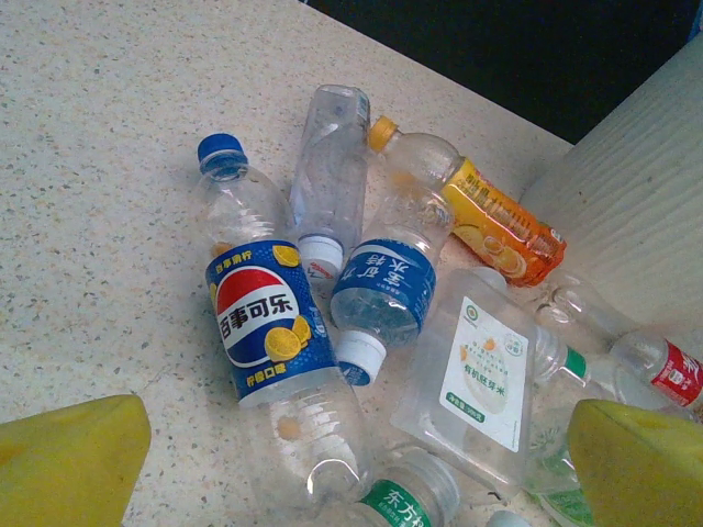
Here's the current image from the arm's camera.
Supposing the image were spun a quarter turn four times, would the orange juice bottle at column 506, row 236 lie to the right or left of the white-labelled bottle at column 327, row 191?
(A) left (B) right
(B) right
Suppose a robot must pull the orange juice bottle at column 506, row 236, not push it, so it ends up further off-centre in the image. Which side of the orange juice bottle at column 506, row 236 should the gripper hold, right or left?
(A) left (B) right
(B) right
